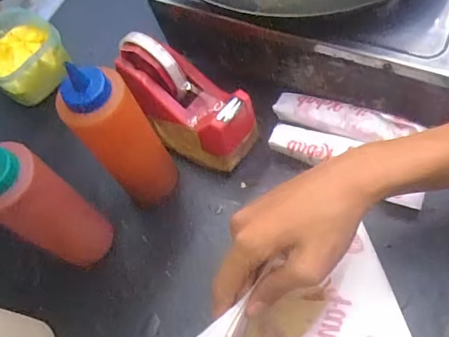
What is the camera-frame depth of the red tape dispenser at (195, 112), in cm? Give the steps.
Opposite edges: (115, 61), (254, 144)
Physical span parallel to the image plane ≈ 17.4 cm
Span in the image = √((254 − 115)² + (144 − 61)²) = 162 px
Focal length ≈ 490 px
Distance from the camera = focal length × physical span / span in the image = 490 × 17.4 / 162 = 52.6 cm
